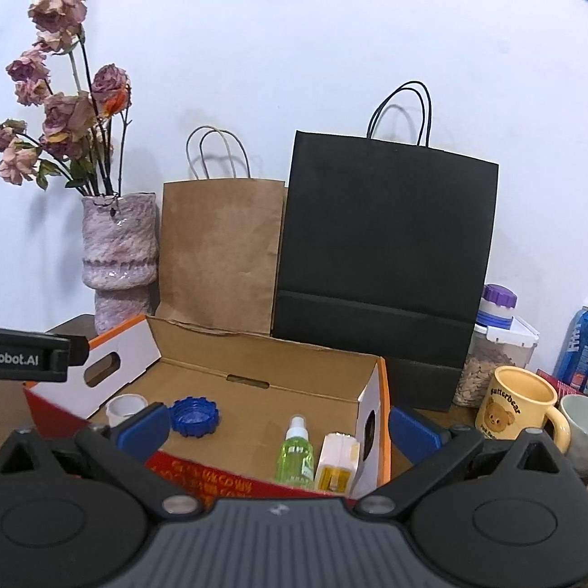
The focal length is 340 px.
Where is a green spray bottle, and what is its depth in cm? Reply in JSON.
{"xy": [296, 452], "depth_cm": 28.8}
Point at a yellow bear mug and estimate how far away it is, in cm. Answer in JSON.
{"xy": [515, 410], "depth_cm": 31.1}
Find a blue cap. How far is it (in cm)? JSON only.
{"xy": [195, 415], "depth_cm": 34.0}
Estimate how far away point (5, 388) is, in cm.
34.7
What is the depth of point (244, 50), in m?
0.414
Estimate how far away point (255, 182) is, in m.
0.440
